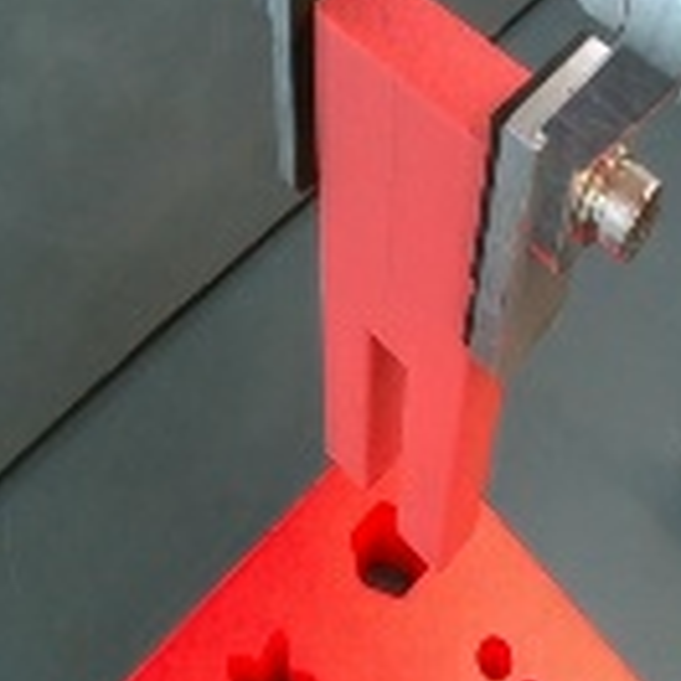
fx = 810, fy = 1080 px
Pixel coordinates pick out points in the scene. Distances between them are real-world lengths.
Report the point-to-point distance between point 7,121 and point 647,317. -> 36.0 cm
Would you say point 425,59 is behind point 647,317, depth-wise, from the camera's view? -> No
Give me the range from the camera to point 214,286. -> 48.1 cm
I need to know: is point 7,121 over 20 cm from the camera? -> Yes
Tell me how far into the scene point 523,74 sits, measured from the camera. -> 12.6 cm
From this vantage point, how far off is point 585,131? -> 10.6 cm
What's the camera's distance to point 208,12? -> 46.2 cm
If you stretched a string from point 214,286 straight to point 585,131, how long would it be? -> 39.0 cm
